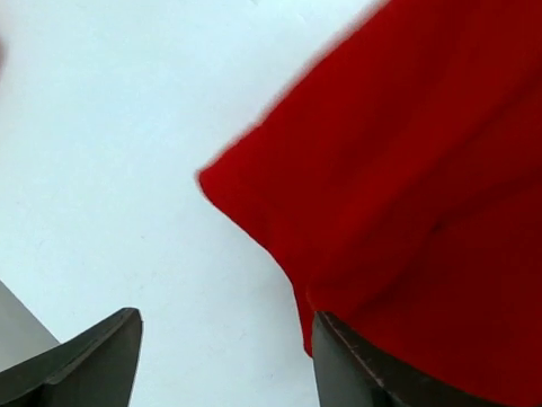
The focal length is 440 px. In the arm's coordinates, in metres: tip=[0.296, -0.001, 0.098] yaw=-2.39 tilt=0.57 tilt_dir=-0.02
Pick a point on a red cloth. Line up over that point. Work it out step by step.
Red cloth: at (423, 186)
Going straight down, the gripper lands at: (302, 230)
Offset right in the picture ≈ 0.051 m
Offset up in the picture ≈ 0.031 m
Picture right, in the arm's axes = (cos(yaw), sin(yaw)) = (cos(-2.39), sin(-2.39)) = (-0.731, -0.683)
Picture up, in the arm's axes = (-sin(yaw), cos(yaw)) = (0.683, -0.731)
Move = offset right × picture right + offset up × picture up = 0.051 × (-0.731, -0.683) + 0.031 × (0.683, -0.731) = (-0.016, -0.057) m
Target = tip + move = (0.296, -0.001) + (-0.016, -0.057) = (0.280, -0.058) m
Distance to move = √((-0.016)² + (-0.057)²) = 0.059 m
Lined up already (within 0.02 m)? 0.059 ≥ 0.02, so no
